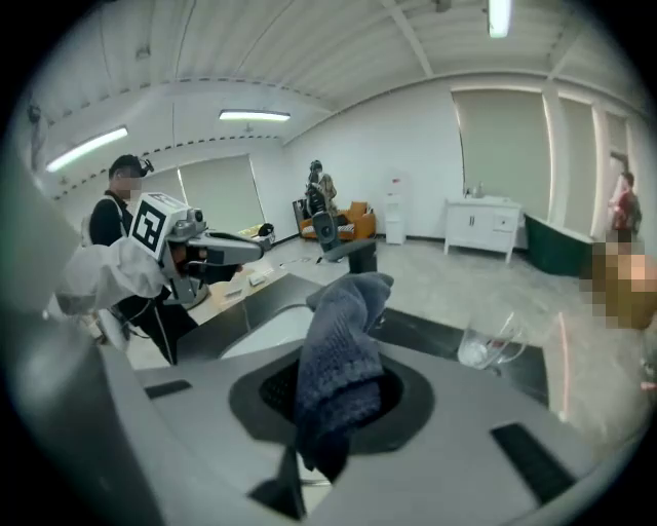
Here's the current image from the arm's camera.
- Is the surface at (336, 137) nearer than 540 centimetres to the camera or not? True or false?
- True.
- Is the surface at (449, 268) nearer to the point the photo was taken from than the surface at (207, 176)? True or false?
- True.
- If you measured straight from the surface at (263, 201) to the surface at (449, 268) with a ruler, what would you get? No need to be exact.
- About 400 centimetres.
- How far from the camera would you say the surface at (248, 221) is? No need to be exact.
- About 342 centimetres.
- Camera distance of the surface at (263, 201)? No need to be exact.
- About 350 centimetres.
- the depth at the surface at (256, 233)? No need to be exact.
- About 362 centimetres.
